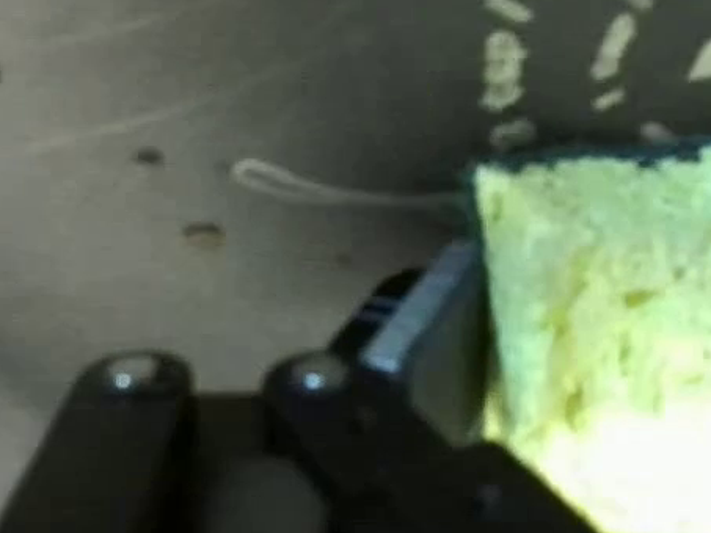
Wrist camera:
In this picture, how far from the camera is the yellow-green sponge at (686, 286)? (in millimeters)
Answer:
145 millimeters.
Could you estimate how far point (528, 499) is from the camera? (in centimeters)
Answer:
It's roughly 9.4 centimeters from the lens.
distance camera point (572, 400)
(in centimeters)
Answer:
Around 15.0 centimeters.
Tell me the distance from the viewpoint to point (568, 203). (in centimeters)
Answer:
It's about 14.4 centimeters away.
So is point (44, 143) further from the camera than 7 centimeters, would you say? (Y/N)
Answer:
Y
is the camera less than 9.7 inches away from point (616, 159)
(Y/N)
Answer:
Y
